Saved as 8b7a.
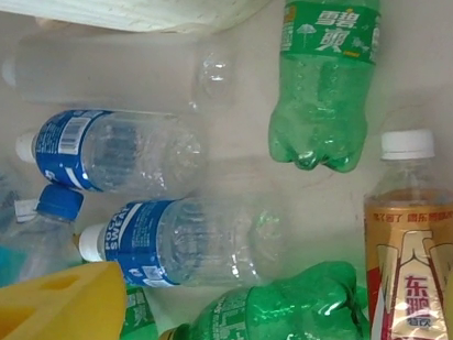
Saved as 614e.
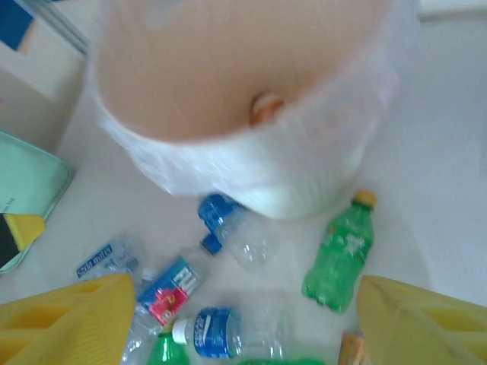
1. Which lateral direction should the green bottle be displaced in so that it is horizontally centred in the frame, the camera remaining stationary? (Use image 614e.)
right
